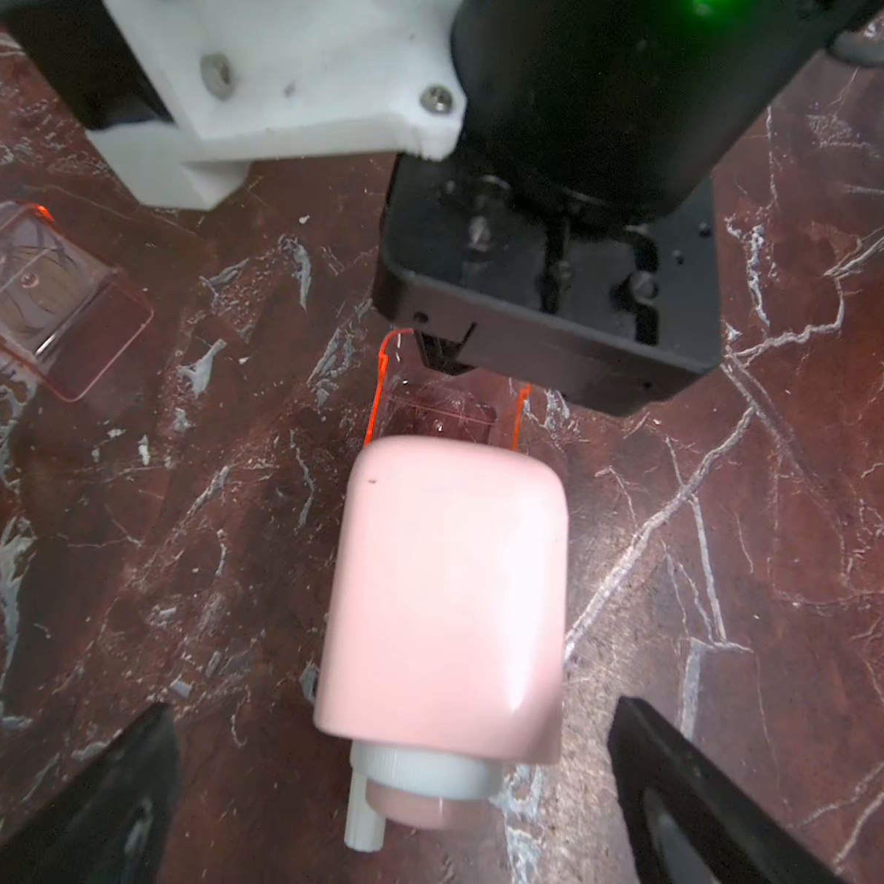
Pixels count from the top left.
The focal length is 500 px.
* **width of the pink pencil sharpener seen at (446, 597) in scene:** 0.052 m
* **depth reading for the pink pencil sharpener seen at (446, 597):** 0.108 m
